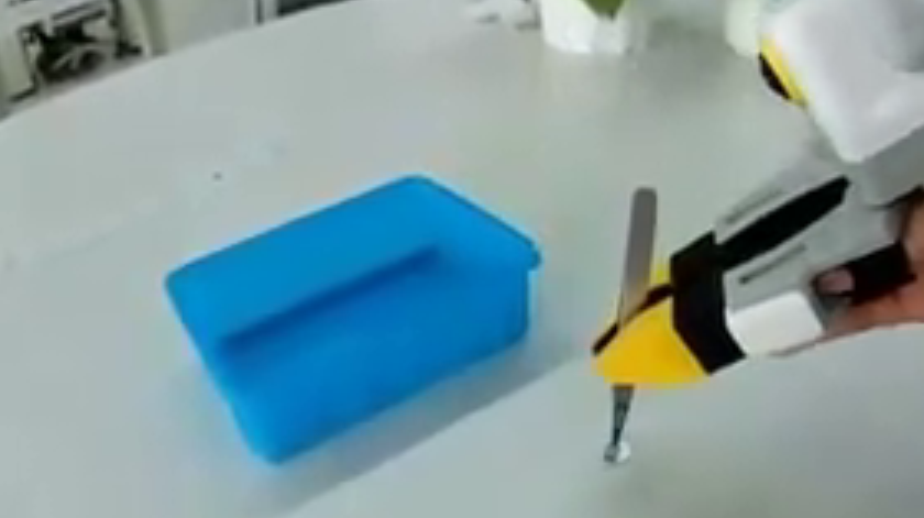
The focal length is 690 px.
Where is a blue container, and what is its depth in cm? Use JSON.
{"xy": [387, 288], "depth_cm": 41.6}
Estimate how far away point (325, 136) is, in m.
0.62
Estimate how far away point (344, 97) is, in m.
0.70
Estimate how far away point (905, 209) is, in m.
0.18
